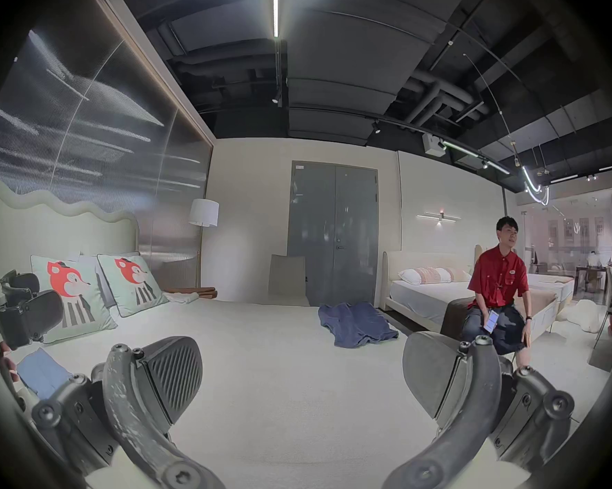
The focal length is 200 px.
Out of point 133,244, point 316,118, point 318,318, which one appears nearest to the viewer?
point 318,318

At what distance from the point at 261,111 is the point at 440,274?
13.081 ft

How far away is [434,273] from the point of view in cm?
248.8

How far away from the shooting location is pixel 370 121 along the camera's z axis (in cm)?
236.6

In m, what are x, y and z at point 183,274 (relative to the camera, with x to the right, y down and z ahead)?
(-1.613, 0.398, 2.236)

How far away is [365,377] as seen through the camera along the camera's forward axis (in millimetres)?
512

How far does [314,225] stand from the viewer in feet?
9.686

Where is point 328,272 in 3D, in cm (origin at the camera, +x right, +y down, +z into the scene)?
(34.0, 42.0, 295.4)

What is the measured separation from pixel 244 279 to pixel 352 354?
2.393m

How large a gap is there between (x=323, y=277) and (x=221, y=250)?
1593mm

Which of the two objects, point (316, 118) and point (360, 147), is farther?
point (360, 147)

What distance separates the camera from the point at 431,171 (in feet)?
10.244

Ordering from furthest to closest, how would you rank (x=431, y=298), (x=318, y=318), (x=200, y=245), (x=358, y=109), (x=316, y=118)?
1. (x=200, y=245)
2. (x=316, y=118)
3. (x=358, y=109)
4. (x=431, y=298)
5. (x=318, y=318)

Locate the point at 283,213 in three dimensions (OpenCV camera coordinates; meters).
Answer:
(-0.344, -0.468, 2.913)

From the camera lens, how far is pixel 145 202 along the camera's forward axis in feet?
4.784

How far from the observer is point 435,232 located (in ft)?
10.065

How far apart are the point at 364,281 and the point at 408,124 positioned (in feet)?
8.246

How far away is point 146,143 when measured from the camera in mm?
1311

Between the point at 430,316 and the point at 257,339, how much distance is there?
1.784 meters

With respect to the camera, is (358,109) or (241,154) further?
(241,154)

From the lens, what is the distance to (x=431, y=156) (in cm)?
316.8

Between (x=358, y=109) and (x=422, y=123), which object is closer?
(x=358, y=109)

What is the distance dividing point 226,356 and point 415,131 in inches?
176.15
